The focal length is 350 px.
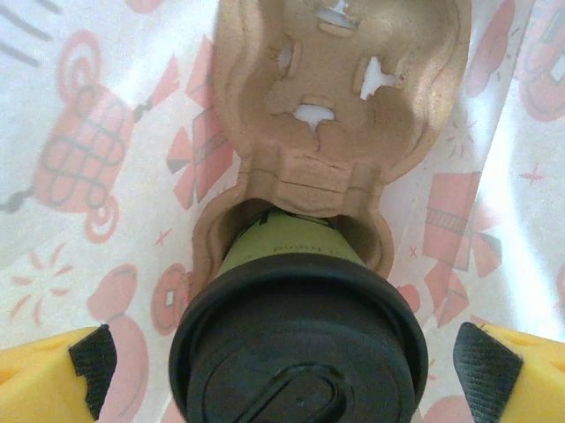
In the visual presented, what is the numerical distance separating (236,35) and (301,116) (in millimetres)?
71

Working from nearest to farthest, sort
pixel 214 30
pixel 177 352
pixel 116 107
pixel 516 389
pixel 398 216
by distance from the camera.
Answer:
pixel 516 389 < pixel 116 107 < pixel 177 352 < pixel 214 30 < pixel 398 216

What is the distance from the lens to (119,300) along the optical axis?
121 mm

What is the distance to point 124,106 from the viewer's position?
95 mm

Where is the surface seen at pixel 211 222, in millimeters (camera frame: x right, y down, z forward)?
(-33, 5, 172)

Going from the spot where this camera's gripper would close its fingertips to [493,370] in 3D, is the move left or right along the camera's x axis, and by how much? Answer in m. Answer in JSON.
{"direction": "right", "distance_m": 0.047}

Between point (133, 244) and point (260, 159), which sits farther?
point (260, 159)

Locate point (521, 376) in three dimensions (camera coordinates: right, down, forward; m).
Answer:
(0.048, 0.033, 0.068)

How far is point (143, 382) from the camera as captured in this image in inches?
5.70

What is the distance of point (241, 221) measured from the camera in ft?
0.601

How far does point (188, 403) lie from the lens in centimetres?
10.7

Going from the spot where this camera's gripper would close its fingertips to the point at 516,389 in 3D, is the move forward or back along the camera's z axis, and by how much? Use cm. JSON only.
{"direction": "back", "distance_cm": 2.4}

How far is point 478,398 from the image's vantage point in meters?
0.082

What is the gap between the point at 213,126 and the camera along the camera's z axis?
6.09 inches

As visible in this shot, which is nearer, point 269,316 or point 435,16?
point 269,316

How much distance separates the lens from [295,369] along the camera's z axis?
10.2cm

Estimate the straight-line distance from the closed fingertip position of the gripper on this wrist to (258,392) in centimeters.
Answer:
2.5

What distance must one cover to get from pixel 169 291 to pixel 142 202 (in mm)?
53

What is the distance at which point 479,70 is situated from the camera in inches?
6.97

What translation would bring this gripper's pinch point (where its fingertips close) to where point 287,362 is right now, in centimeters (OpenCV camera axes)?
(0.1, 0.9, 0.8)

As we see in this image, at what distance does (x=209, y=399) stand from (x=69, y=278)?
0.055m

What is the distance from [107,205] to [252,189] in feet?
0.275

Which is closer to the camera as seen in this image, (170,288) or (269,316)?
(269,316)

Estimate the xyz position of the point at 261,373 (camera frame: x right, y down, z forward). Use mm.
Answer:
(-5, 48, 103)

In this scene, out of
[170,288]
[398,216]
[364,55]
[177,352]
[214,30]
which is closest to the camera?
[177,352]

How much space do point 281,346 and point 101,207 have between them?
0.215ft

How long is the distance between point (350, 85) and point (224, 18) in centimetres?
8.3
